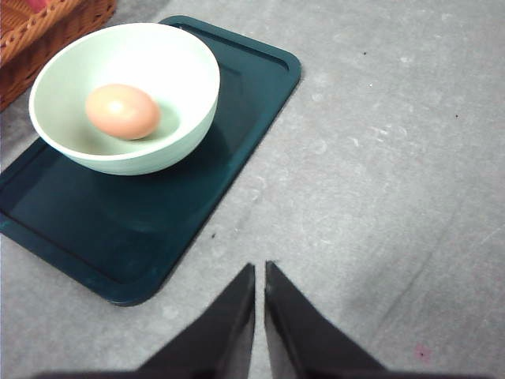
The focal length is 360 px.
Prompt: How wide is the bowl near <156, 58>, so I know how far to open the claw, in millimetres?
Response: Something like 126mm.

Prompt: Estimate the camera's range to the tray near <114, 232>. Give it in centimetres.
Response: Somewhere near 26.2cm.

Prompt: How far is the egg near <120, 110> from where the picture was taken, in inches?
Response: Roughly 10.4in.

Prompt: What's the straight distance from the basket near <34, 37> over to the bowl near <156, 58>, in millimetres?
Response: Somewhere around 95mm.

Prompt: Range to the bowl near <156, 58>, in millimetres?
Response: Estimated at 296mm.

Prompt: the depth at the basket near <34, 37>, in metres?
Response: Looks like 0.282m.

